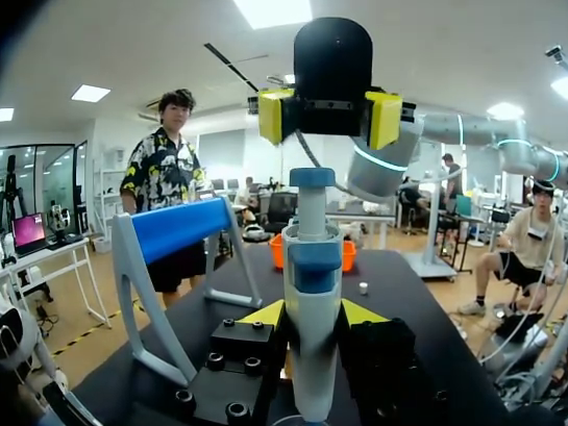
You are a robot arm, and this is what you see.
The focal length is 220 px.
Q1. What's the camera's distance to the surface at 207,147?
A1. 619 centimetres.

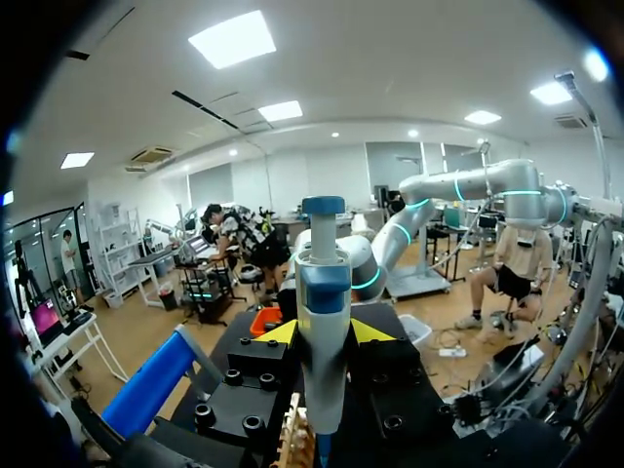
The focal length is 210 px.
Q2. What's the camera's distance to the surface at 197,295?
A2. 225 centimetres.

